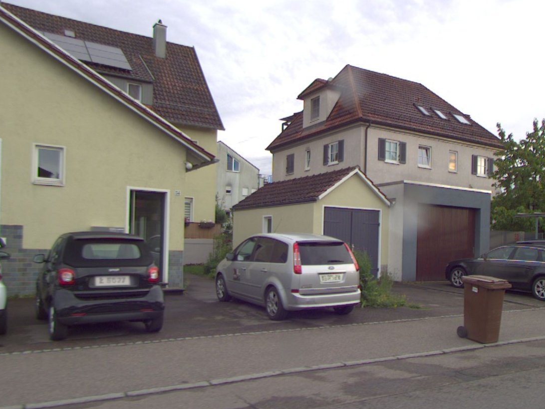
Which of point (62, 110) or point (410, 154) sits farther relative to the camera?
point (410, 154)

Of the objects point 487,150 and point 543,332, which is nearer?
point 543,332

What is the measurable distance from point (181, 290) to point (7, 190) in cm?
449

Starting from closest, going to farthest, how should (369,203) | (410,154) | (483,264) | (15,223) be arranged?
(15,223), (483,264), (369,203), (410,154)

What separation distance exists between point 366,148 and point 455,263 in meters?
11.3

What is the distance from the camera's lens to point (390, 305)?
34.8 ft

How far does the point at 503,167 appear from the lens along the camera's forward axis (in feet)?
80.5

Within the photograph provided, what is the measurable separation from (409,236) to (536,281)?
4440mm

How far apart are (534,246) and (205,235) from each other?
15888mm

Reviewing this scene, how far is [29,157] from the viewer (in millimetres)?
11596

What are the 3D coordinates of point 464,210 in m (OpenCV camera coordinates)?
(7.19, 0.24, 18.00)

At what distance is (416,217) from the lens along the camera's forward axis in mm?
16854

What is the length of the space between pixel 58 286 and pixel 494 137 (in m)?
29.6

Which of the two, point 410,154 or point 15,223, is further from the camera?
point 410,154

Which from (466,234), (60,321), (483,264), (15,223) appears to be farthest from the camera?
(466,234)

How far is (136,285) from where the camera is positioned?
7.62m

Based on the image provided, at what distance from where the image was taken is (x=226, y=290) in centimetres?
1122

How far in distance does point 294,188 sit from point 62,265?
10521 mm

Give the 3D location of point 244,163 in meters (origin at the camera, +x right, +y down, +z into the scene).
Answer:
(-3.08, -4.49, 57.30)

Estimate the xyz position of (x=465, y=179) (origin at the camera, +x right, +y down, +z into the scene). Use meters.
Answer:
(11.72, -1.49, 29.26)

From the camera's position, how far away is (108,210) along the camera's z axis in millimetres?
12341

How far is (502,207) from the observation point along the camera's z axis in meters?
22.2

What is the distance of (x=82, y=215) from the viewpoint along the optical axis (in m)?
12.0
